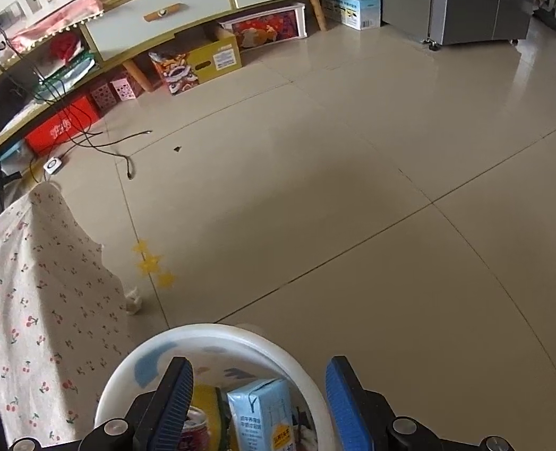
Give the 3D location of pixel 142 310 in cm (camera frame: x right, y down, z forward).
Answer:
(-26.3, 15.9, 57.9)

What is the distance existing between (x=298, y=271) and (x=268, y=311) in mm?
92

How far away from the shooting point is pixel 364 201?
0.666 m

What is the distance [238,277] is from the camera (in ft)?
1.962

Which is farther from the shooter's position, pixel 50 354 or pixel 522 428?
pixel 522 428

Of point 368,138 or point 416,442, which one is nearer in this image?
point 416,442

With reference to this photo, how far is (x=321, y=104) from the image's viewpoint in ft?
2.888

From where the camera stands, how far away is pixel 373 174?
2.321ft

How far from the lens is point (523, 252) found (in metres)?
0.556

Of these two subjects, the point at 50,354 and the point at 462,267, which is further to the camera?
the point at 462,267

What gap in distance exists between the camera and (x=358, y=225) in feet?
2.082

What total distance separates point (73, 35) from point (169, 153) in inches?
23.82

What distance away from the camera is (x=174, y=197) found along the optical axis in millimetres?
738

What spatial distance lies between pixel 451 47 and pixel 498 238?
0.992m

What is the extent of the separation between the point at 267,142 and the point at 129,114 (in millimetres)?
551

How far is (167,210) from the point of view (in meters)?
0.718

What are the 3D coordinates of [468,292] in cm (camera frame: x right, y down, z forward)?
(35.5, 11.0, 52.7)

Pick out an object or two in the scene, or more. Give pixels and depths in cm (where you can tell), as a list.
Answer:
- black cable [110, 144]
- pale tiled floor [390, 147]: 75.4 cm
- light-blue drink carton [266, 431]
- long low cabinet [173, 10]: 86.4 cm
